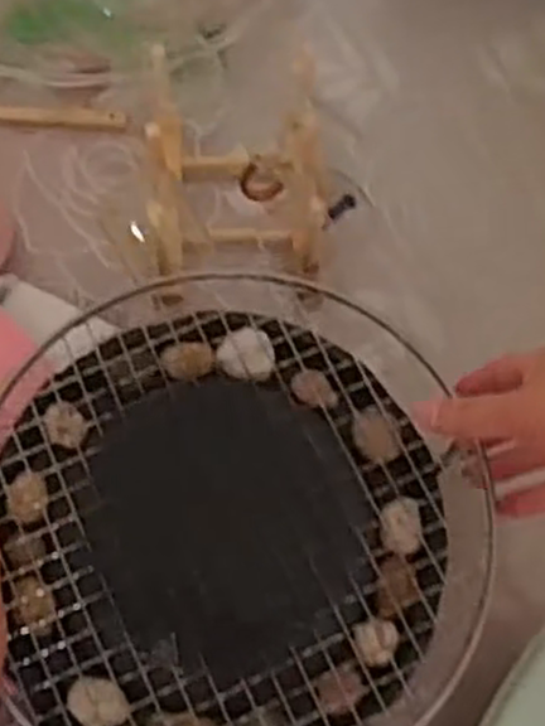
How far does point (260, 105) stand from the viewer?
69.5 cm

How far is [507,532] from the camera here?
62.2 cm

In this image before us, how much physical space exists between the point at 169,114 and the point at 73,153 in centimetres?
7.4

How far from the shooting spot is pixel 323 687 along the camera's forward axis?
48.9 centimetres

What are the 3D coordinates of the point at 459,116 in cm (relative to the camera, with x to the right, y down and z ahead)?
(13.3, -17.6, 70.9)

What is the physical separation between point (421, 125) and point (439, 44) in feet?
0.244

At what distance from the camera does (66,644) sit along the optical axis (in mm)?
493

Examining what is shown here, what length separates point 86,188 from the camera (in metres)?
0.676

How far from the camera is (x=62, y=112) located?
2.287 feet

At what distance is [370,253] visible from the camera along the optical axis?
66.0 centimetres

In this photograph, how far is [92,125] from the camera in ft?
2.289

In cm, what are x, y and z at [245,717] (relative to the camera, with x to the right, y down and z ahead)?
(-1.3, 17.3, 48.2)

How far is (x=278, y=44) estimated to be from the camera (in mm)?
681

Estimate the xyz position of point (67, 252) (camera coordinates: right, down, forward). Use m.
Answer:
(-0.137, -0.074, 0.658)

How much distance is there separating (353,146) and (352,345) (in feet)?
0.473
